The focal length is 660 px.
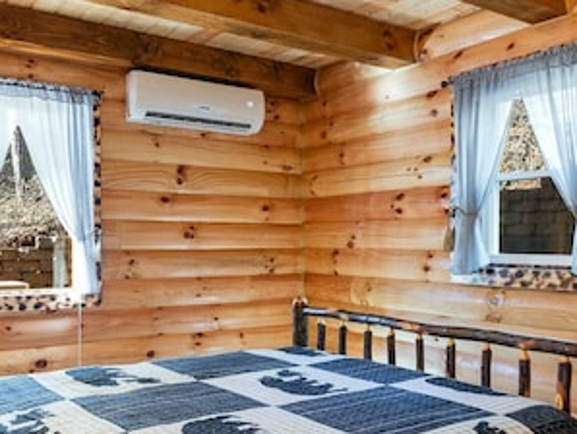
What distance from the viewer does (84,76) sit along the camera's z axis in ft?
12.8

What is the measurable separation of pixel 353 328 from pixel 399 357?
42 cm

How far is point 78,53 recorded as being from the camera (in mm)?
3676

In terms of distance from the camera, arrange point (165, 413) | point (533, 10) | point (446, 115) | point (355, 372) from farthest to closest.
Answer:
point (446, 115) → point (533, 10) → point (355, 372) → point (165, 413)

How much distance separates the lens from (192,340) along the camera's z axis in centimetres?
422

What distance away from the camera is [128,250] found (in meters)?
4.00

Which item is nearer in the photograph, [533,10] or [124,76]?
[533,10]

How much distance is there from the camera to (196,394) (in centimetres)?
200

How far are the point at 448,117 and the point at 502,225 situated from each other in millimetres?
687

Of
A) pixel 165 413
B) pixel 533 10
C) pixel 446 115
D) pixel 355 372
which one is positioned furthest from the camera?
pixel 446 115

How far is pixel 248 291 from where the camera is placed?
4477 millimetres

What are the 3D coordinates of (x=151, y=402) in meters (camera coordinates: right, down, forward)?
(-0.39, 0.53, 1.90)

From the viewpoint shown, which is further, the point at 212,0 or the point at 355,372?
the point at 212,0

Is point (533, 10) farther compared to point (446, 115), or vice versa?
point (446, 115)

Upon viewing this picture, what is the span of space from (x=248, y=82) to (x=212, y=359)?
2.25 metres

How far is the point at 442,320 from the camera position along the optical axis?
3.60 meters

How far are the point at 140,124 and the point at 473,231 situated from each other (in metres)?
2.05

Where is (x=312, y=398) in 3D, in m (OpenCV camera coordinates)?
(0.07, 0.54, 1.93)

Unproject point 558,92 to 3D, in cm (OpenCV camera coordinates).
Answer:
(124, -57, 300)

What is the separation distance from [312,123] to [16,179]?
1954mm

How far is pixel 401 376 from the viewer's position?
2184 mm

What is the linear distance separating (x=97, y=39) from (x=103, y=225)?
1042 millimetres

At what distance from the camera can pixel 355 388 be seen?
6.67 feet
